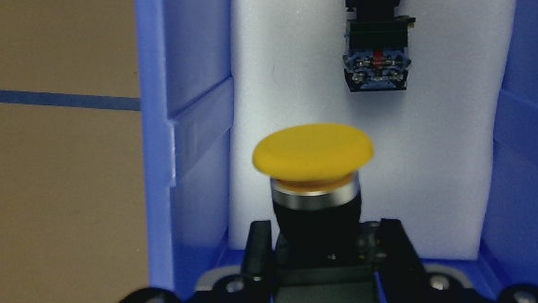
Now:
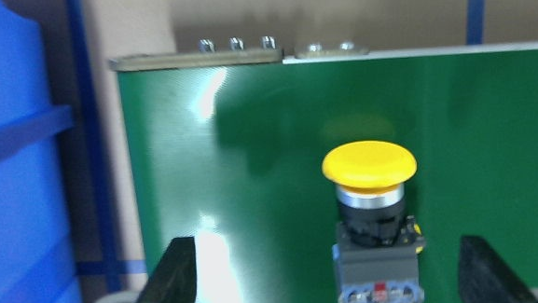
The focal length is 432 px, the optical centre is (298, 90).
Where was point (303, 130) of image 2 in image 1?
out of view
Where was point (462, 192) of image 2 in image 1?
out of view
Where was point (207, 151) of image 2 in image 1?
out of view
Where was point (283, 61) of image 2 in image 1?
out of view
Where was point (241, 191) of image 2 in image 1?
out of view
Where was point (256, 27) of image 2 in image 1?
out of view
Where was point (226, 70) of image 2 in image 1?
out of view
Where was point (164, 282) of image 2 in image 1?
on the gripper
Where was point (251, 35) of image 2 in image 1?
out of view
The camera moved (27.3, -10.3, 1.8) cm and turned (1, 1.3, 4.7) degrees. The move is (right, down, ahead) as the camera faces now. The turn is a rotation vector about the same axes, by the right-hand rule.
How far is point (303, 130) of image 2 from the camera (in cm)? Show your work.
In image 1: out of view, so can't triangulate
Depth by eye ≈ 20.1 cm
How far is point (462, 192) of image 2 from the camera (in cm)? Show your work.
In image 1: out of view, so can't triangulate
Depth by eye ≈ 20.8 cm
